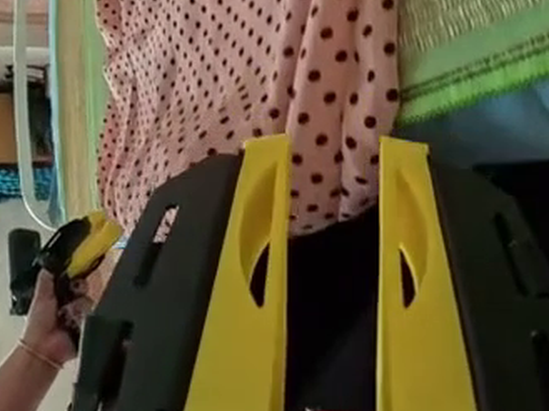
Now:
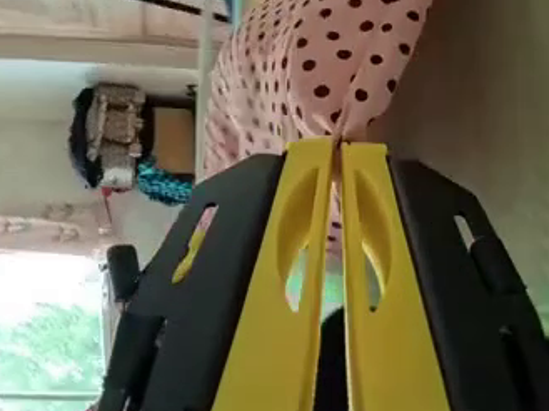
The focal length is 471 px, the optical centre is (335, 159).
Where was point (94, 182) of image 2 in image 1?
out of view
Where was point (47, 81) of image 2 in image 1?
out of view
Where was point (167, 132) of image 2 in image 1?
out of view
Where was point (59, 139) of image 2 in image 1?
out of view
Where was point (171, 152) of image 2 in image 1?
out of view
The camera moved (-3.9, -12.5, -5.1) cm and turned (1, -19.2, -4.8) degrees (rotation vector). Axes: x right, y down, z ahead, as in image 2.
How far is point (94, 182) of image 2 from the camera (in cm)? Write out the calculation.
In image 1: out of view, so can't triangulate
Estimated depth ≈ 243.1 cm
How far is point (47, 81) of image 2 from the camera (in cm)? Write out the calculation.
In image 1: out of view, so can't triangulate
Estimated depth ≈ 242.9 cm
